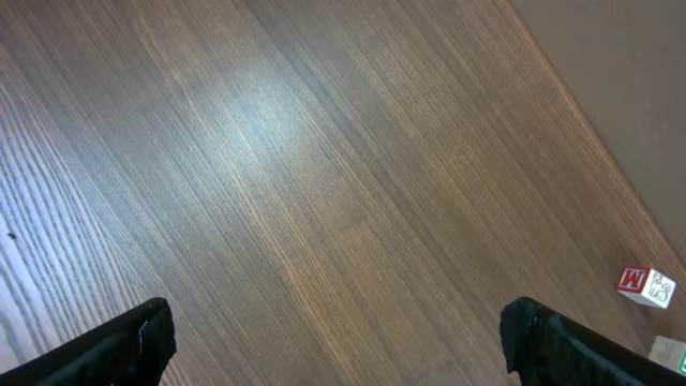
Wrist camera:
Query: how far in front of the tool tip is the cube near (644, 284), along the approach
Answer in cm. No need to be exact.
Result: roughly 20 cm
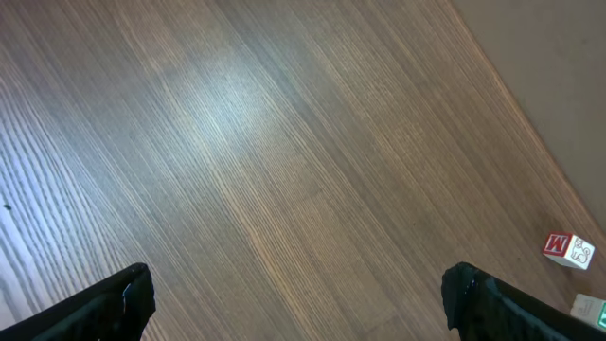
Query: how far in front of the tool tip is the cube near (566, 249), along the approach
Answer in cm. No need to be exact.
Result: roughly 20 cm
